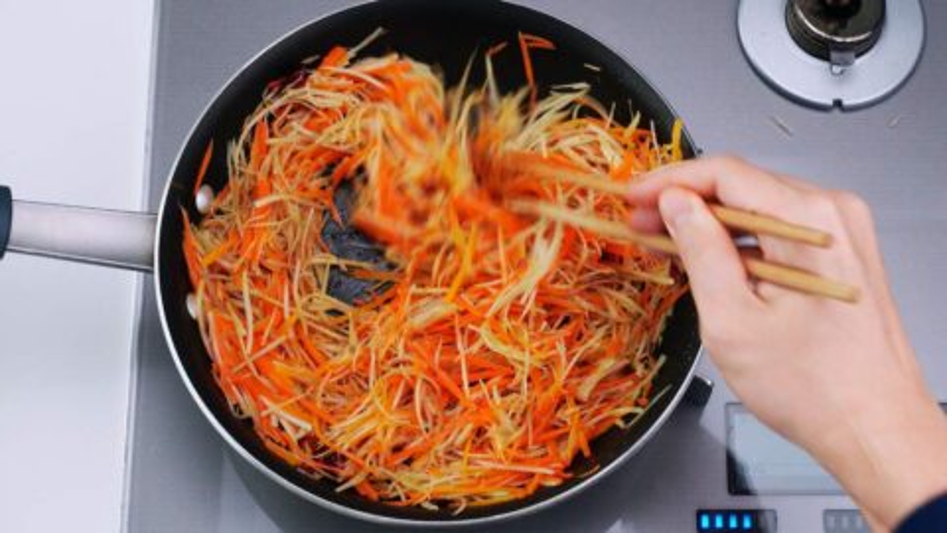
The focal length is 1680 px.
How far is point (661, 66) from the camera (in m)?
1.015
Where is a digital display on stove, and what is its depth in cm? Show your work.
Pixel: (768, 460)
Opposite edges: (727, 435), (841, 492)
Size in pixels = √((841 − 727)² + (492 − 435)²) = 127 px
True size ≈ 7.2 cm
Distance = focal length × true size ÷ size in pixels = 1680 × 7.2 ÷ 127 = 95.2 cm
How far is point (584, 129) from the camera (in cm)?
95.3
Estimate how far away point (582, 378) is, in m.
0.916
